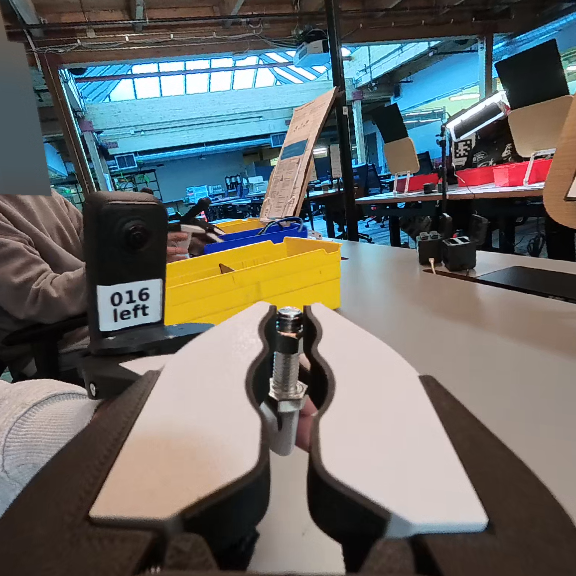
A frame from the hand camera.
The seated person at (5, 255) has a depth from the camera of 912 mm.
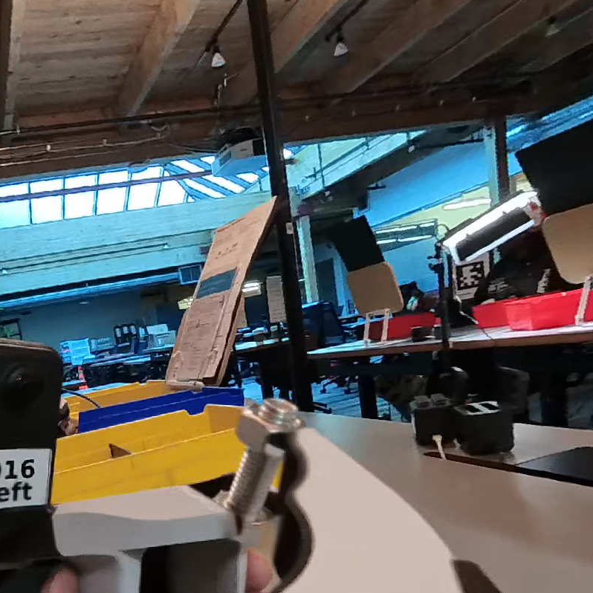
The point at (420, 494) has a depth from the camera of 628 mm.
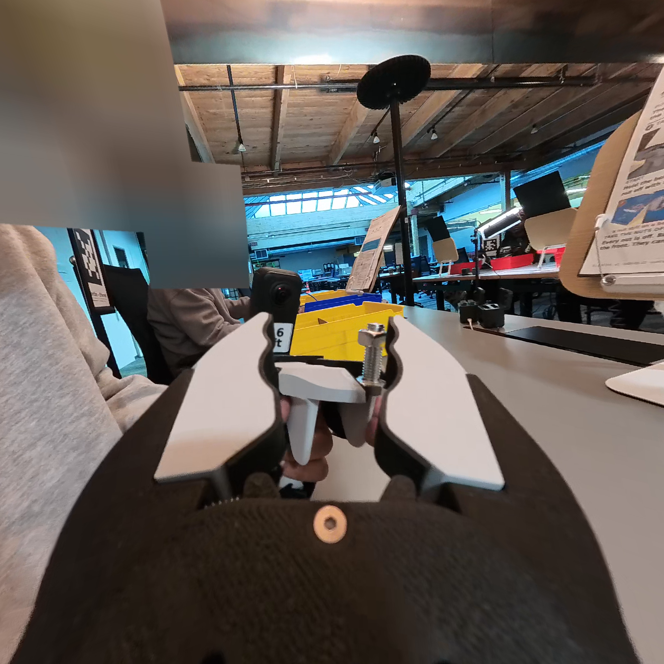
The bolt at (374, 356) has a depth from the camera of 140 mm.
